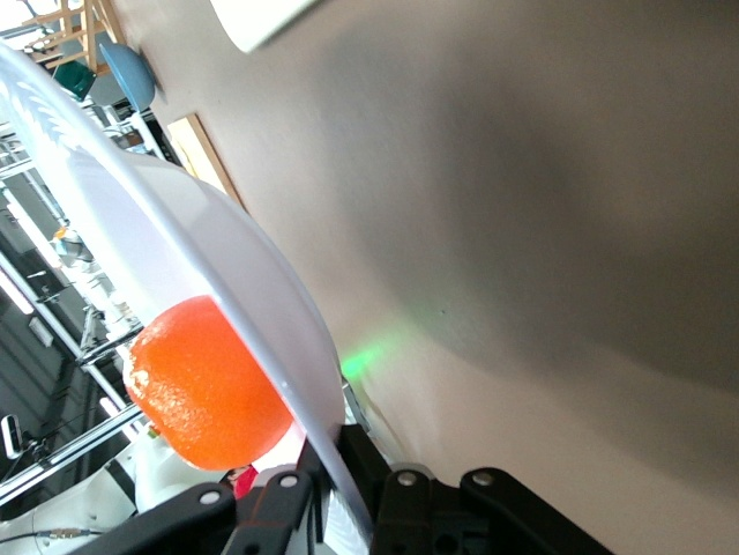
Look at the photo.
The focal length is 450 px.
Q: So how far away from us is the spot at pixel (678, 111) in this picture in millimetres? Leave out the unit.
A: 126
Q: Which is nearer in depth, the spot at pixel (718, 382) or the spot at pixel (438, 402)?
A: spot at pixel (718, 382)
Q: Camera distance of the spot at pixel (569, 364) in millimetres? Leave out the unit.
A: 229
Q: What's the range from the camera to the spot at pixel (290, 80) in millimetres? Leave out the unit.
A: 342
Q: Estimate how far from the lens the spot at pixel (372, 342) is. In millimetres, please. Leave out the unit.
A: 534
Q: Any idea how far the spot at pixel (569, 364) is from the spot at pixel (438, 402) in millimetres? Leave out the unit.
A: 226
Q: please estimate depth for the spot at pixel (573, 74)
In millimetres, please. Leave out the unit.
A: 147
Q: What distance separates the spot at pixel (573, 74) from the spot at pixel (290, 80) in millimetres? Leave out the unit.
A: 249
